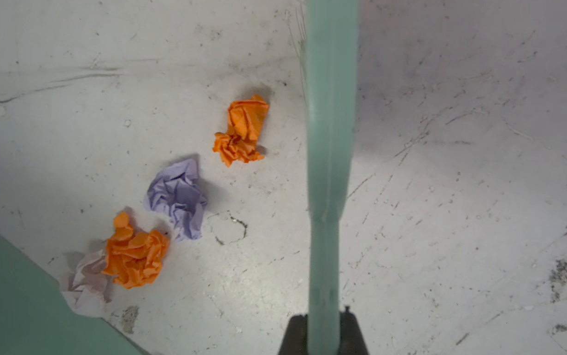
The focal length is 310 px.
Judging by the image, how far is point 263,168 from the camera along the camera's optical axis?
19.3 cm

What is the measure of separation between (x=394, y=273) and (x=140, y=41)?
7.97 inches

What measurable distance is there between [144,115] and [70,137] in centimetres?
4.6

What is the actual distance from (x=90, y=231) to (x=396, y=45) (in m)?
0.21

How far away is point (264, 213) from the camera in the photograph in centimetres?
19.8

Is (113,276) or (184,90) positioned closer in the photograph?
(184,90)

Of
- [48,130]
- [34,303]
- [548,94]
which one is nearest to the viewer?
[548,94]

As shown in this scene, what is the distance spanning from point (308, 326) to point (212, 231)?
13.3 centimetres

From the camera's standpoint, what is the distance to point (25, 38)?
0.634 feet

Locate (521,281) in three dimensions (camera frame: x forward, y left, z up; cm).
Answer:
(18.9, -15.3, -6.2)

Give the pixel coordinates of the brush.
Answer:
(331,76)

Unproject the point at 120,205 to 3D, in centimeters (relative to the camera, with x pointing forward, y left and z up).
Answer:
(20.6, 9.8, -1.5)

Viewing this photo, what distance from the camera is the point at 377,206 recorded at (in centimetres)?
18.9

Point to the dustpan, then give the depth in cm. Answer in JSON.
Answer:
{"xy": [2, 340], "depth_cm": 22.8}

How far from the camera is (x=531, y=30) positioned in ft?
0.53

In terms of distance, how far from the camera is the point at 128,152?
0.20 m

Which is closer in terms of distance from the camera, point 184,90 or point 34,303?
point 184,90

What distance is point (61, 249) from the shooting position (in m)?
0.21

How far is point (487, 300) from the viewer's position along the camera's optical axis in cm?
19.3
